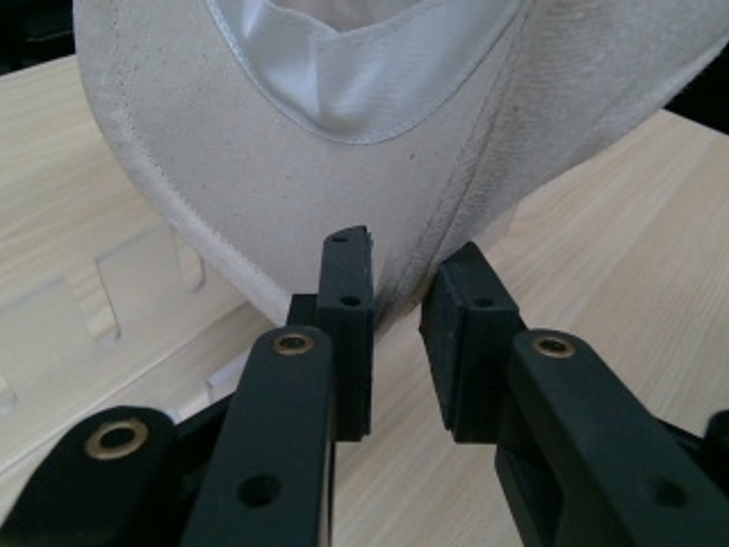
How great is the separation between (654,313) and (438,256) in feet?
0.681

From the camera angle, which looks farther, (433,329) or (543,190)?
(543,190)

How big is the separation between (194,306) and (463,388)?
0.166 meters

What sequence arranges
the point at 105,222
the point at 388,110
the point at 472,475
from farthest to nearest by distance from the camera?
the point at 105,222 > the point at 472,475 > the point at 388,110

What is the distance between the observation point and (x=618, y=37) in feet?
0.258

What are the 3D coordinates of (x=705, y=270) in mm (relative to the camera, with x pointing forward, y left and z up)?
(278, -193, 2)

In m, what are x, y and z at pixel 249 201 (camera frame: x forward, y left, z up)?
(0.176, 0.041, 0.025)

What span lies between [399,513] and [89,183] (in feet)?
0.815

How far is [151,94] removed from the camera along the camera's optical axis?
0.165 m

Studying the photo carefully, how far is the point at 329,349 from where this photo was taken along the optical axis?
74 millimetres

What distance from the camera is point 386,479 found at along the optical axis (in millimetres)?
192

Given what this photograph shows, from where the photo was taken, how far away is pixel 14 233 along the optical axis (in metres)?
0.259

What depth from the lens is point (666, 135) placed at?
1.223 ft

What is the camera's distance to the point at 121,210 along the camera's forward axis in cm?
27.6

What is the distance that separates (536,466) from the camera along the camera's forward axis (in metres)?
0.076

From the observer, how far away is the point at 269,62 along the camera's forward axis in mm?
178

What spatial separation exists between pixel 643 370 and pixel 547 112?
19.2cm

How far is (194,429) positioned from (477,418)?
1.89 inches

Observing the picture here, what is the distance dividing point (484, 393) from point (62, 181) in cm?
29.3

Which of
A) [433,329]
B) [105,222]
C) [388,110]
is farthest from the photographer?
[105,222]

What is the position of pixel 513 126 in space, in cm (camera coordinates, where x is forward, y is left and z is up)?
(8.4, -2.6, 2.5)

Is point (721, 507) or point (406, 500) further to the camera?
point (406, 500)

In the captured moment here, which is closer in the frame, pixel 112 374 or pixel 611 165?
pixel 112 374
